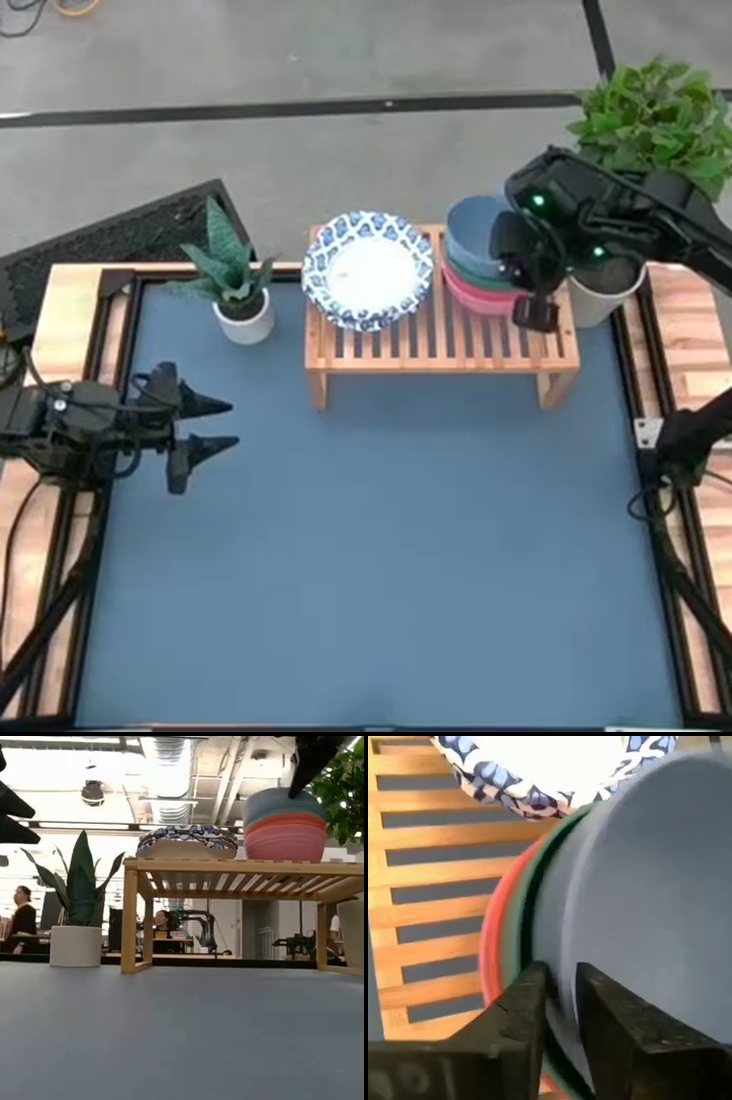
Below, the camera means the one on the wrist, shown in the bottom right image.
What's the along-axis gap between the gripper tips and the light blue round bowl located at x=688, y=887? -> About 6.1 cm, forward only.
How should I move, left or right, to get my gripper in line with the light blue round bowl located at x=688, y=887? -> For the light blue round bowl located at x=688, y=887, it's right.
